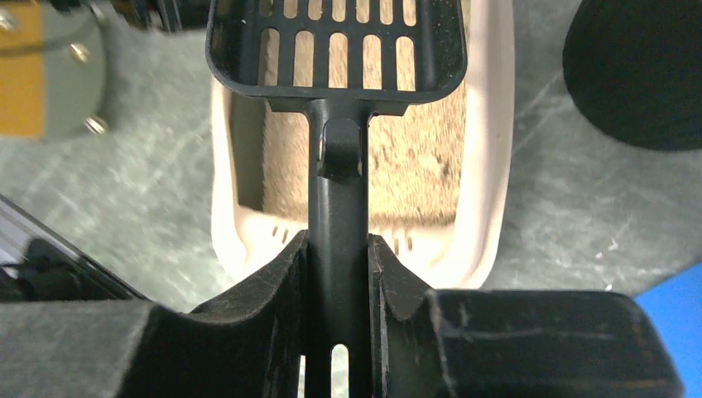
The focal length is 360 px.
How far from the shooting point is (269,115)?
41.2cm

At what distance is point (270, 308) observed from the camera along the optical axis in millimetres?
79

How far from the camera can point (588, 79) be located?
310 mm

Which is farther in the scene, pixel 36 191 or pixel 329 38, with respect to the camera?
pixel 36 191

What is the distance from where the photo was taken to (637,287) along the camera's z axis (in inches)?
13.20

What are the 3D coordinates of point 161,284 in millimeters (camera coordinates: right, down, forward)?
(-257, 115, 468)

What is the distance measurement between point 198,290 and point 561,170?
44.2cm

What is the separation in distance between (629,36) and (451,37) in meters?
0.163

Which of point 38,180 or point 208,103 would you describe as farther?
point 38,180

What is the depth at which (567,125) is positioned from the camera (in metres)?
0.354

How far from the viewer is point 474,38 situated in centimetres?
26.8

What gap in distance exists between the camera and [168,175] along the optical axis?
47.1cm

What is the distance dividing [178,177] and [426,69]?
0.410 m

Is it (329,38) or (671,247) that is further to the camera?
(671,247)

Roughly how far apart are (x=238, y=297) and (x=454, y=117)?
0.326 meters

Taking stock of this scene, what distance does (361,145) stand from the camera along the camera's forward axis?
0.126 m

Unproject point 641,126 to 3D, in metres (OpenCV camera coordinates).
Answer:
(0.229, -0.057, 0.287)

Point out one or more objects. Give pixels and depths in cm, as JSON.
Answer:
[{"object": "litter", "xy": [414, 166], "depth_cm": 37.7}, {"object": "scoop", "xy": [338, 166], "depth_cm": 11.8}]
